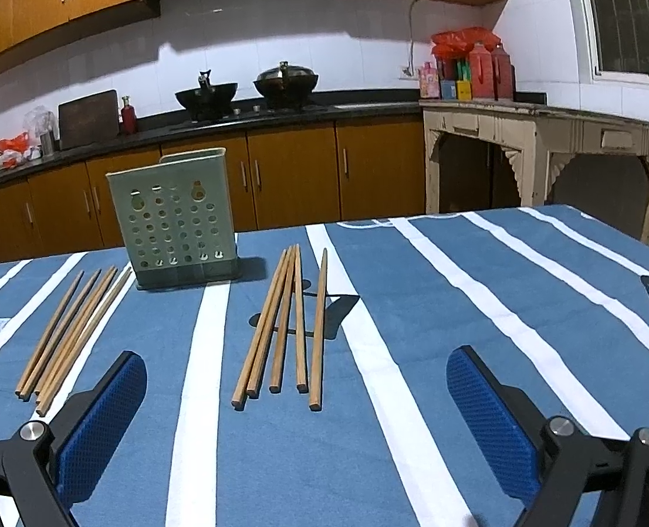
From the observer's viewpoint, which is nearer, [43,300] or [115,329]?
[115,329]

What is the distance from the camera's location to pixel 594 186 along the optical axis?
131.4 centimetres

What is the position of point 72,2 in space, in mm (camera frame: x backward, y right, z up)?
(-1128, -1251, 1323)

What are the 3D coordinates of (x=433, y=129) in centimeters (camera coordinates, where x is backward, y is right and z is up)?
(-137.9, 45.9, 54.5)

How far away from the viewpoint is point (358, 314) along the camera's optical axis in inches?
13.05

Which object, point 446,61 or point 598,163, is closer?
point 598,163

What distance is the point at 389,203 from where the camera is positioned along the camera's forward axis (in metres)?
1.655

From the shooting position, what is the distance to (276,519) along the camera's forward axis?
15.5cm

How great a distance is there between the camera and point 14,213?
133.5 cm

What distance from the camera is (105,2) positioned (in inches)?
46.51

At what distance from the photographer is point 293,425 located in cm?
21.7

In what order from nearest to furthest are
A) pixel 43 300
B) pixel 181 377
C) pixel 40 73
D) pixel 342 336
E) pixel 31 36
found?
pixel 181 377 → pixel 342 336 → pixel 43 300 → pixel 31 36 → pixel 40 73

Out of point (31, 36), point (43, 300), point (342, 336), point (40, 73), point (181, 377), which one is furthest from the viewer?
point (40, 73)

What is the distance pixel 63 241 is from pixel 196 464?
177.0 cm

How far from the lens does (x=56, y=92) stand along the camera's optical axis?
5.231ft

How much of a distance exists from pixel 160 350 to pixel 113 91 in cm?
205.2

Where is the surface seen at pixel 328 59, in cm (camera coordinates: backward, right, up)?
(-183.3, 4.2, 115.7)

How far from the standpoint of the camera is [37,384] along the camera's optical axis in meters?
0.227

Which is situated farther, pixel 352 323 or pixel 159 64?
pixel 159 64

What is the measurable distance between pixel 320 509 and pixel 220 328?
0.197 meters

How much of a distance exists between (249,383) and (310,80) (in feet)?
5.353

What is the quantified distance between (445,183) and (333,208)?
56.2 centimetres

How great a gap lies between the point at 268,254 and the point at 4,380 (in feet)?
1.159
